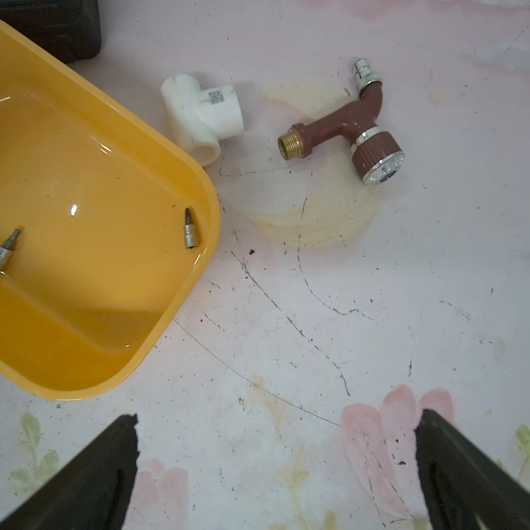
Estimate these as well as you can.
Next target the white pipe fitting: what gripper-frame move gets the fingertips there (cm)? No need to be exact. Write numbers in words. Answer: Six centimetres to the left, eight centimetres up, nineteen centimetres forward
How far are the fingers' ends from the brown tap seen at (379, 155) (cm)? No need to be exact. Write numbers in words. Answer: Twenty-one centimetres
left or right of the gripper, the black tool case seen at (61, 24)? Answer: Left
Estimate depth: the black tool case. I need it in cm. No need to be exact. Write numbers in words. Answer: Twenty-three centimetres
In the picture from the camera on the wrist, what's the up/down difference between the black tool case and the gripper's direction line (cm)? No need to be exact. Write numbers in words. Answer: Fourteen centimetres up
